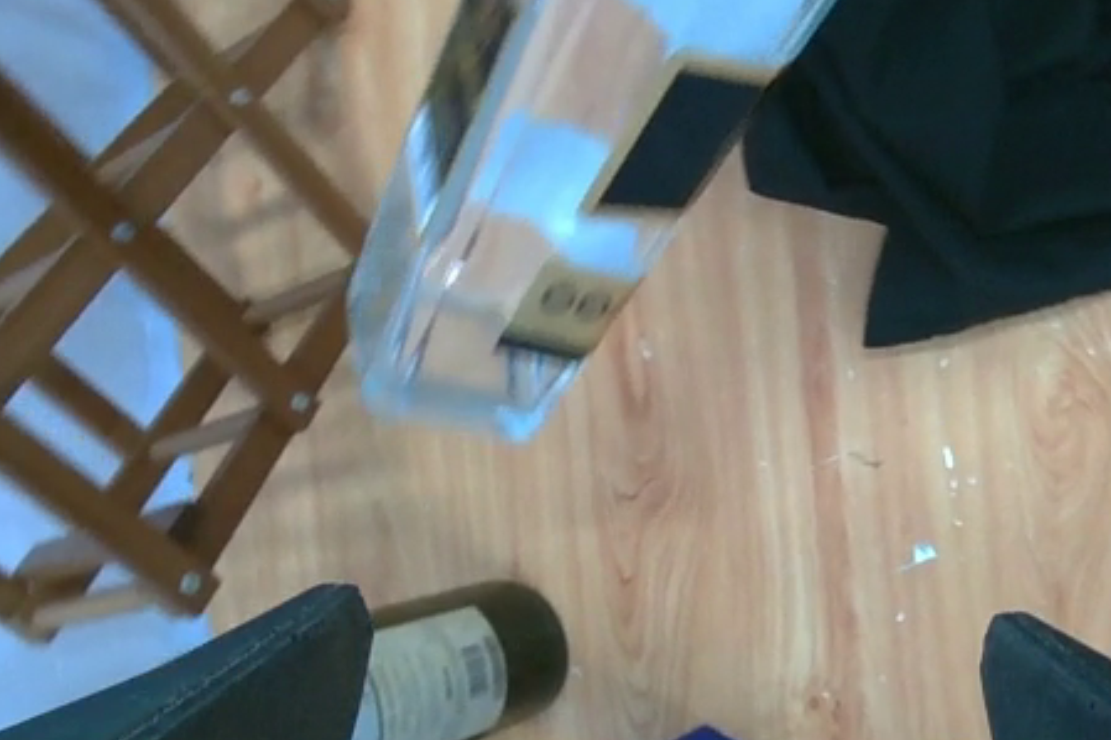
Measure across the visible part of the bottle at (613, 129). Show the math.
Actual size: about 7.2 cm
Edge pixels: (453, 18), (701, 190)
Size in pixels = sqrt((701 - 453)^2 + (190 - 18)^2) = 302 px
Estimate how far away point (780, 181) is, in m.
0.43
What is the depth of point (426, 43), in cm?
55.4
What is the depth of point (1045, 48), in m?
0.36
